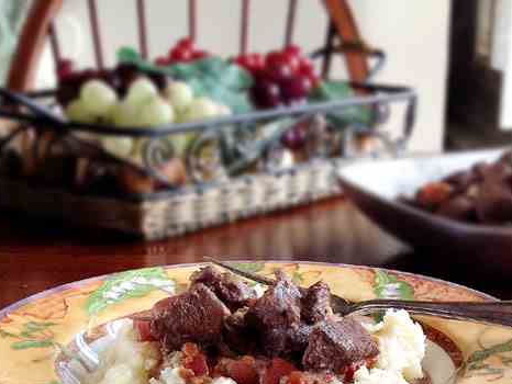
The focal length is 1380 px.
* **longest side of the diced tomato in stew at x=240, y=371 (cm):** 1.8
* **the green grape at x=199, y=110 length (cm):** 2.7
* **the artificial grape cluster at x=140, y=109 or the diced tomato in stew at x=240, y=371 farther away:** artificial grape cluster
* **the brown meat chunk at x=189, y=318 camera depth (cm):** 56.4
